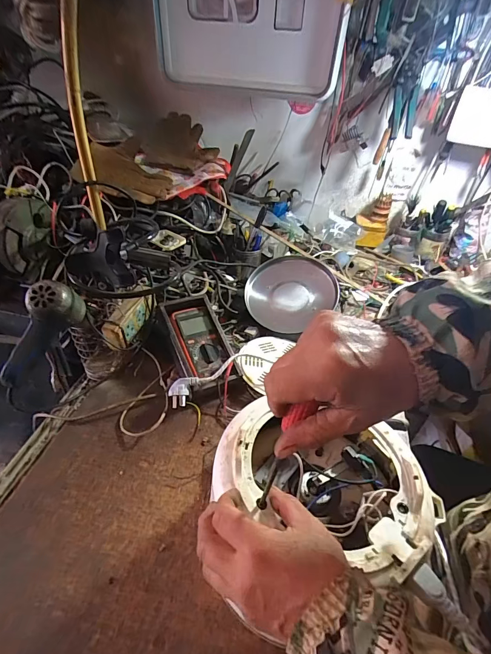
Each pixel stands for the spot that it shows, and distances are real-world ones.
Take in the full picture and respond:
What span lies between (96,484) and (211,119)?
3.429ft

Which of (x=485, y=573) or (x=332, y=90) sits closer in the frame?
(x=485, y=573)

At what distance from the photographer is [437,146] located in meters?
0.978

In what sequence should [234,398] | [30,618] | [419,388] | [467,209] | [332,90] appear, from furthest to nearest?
[467,209] > [332,90] > [234,398] > [30,618] > [419,388]

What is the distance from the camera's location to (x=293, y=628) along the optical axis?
24.6 centimetres

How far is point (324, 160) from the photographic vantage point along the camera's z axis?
3.423 ft

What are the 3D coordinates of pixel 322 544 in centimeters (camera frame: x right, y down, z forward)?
(6.2, 17.5, 27.7)

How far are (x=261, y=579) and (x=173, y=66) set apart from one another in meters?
1.207

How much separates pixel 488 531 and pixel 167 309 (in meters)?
0.588

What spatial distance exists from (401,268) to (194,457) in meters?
0.830

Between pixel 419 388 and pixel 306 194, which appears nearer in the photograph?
pixel 419 388

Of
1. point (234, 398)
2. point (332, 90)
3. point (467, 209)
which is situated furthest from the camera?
point (467, 209)

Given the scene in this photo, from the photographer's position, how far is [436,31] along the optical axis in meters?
0.832

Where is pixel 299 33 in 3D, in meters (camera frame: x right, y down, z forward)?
(0.158, -0.859, 1.002)

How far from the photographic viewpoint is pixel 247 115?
1030 mm

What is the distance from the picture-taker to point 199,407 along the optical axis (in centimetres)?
62.9

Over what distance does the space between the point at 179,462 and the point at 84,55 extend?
130.7cm

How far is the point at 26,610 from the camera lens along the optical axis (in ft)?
1.264

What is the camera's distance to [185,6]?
0.877 meters

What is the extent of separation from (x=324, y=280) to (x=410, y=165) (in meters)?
0.544

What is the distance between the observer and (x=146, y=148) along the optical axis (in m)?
1.001

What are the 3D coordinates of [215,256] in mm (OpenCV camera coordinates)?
(-85, -199, 967)

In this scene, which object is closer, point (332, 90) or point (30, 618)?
point (30, 618)
